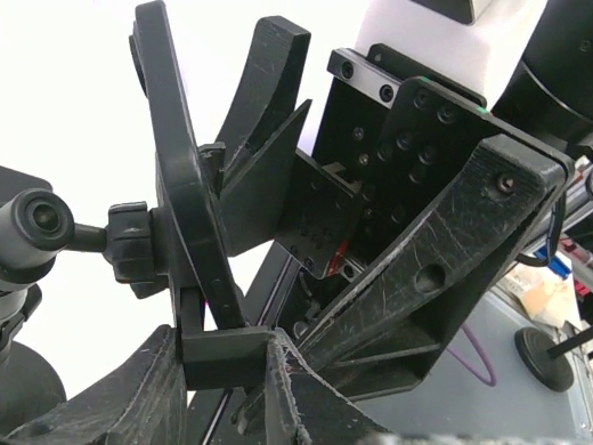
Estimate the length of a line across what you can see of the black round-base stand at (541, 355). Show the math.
Actual size ≈ 11.4 cm
Edges: (521, 329), (567, 389)
Apparent size = √((567 - 521)² + (389 - 329)²) = 76 px
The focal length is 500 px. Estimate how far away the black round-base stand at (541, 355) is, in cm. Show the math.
Distance from the camera = focal length · actual size / apparent size = 500 · 11.4 / 76 = 75.0 cm
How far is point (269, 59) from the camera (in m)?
0.185
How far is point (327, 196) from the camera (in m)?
0.192
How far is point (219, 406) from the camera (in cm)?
9.3
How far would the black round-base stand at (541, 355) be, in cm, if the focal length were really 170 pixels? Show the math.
Distance from the camera = focal length · actual size / apparent size = 170 · 11.4 / 76 = 25.5 cm
